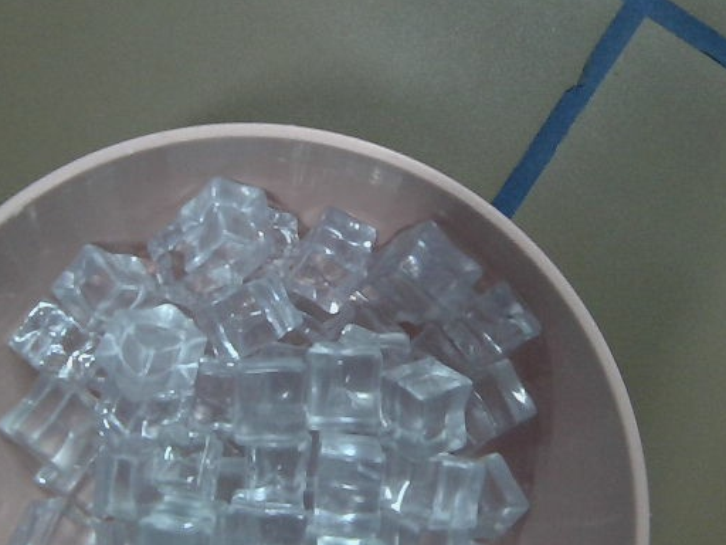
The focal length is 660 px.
How far from the camera would you say the bowl seen at x=305, y=135 is? (Unit: cm)
Answer: 16.2 cm
What's the z-distance of the ice seen at x=305, y=406 from the camera? (Unit: cm)
Answer: 19.9 cm
I want to know how far the surface at x=248, y=65 is from the camera. (Unit: cm)
Answer: 25.9 cm
So how far away from us is the surface at x=367, y=372 in this picture? (Unit: cm)
Answer: 20.0 cm
For the log: distance between the ice seen at x=305, y=406 and the surface at x=614, y=514? (Unit: cm)
Answer: 9.0 cm
What depth does the camera see the surface at x=492, y=215 at? (Unit: cm)
Answer: 16.4 cm
distance camera the surface at x=179, y=114
(Unit: cm)
Answer: 25.8 cm
Work out how far the surface at x=247, y=195 is from the camera's viewpoint. (Unit: cm)
Answer: 19.8 cm
